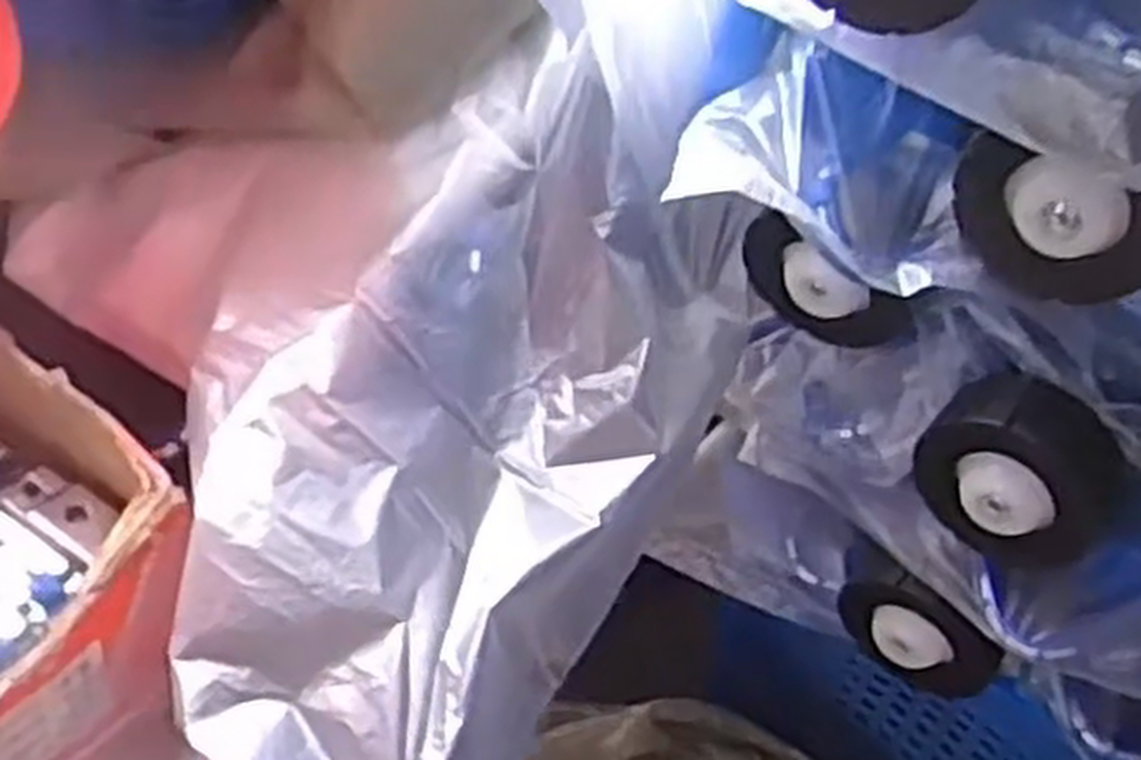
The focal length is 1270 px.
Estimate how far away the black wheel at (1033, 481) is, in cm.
44.1
